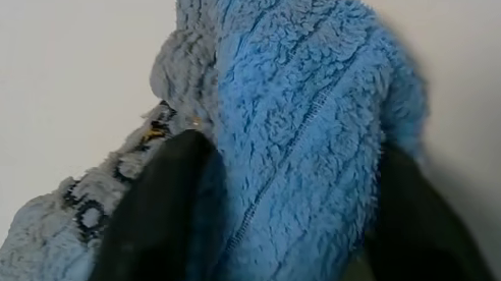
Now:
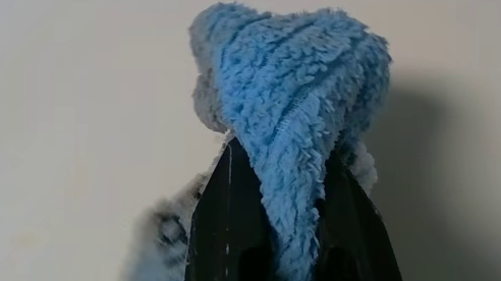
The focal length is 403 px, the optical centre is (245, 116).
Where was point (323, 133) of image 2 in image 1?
moved
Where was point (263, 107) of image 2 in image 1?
moved
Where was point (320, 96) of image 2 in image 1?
moved
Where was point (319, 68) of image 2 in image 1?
moved
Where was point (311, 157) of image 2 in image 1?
moved
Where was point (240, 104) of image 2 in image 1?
moved
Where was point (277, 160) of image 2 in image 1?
moved
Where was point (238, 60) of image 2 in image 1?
moved
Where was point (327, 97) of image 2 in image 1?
moved
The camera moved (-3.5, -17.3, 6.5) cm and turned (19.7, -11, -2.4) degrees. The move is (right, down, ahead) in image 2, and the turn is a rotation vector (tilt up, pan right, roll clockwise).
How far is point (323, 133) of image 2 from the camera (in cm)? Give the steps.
In image 1: it moved, so can't triangulate
Estimated depth: about 9.3 cm
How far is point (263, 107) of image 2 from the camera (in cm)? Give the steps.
In image 1: it moved, so can't triangulate
Estimated depth: about 9.5 cm
